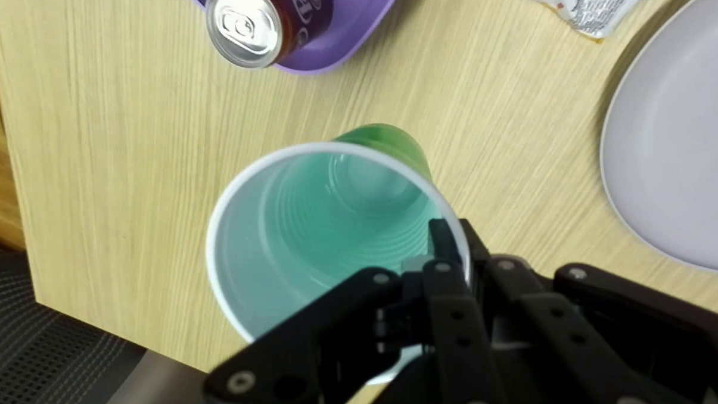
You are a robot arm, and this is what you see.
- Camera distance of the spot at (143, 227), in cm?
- 56 cm
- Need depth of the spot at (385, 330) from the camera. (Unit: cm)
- 12 cm
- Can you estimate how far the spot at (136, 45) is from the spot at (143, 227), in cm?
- 23 cm
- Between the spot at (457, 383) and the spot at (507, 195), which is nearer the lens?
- the spot at (457, 383)
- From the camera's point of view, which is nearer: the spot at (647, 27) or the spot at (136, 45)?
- the spot at (647, 27)
